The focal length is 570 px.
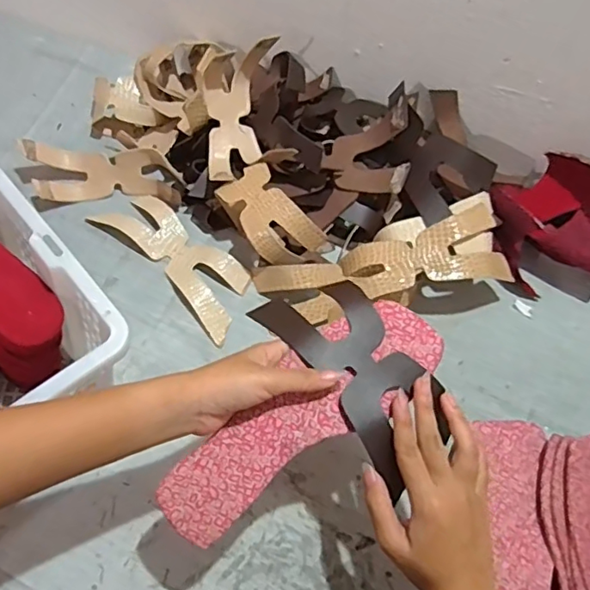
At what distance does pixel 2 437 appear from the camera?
1.120 ft

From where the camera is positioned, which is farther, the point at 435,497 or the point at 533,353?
the point at 533,353

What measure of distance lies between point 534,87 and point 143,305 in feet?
1.618

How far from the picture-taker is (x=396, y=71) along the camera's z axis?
680 mm

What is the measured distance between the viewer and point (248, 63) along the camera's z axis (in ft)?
2.105

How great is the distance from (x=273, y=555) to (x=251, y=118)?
467 mm

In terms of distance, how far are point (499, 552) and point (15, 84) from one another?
79.7cm

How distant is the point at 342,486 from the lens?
553 mm

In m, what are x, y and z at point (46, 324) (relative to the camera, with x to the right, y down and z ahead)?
(-0.212, 0.025, 0.468)

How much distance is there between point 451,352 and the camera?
0.633 metres

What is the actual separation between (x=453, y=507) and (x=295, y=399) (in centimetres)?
13.1

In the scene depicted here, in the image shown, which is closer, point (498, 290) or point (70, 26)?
point (498, 290)

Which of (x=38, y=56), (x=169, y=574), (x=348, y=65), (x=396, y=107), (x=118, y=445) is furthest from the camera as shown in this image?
(x=38, y=56)

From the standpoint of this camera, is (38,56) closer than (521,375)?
No

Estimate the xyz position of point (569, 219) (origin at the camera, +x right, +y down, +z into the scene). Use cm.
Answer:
(30.3, -8.4, 65.5)

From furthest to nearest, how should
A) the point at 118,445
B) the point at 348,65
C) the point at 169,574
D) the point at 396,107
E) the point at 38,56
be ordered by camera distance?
the point at 38,56 → the point at 348,65 → the point at 396,107 → the point at 169,574 → the point at 118,445

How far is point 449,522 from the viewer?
1.343ft

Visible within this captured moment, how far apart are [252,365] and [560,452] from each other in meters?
0.311

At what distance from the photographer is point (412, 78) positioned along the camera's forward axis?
67.8 centimetres

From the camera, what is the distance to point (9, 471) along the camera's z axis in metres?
0.339

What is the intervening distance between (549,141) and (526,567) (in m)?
0.456

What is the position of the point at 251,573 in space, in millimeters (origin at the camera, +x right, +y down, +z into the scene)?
(-39, 245, 510)

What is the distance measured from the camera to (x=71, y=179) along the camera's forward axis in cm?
66.8
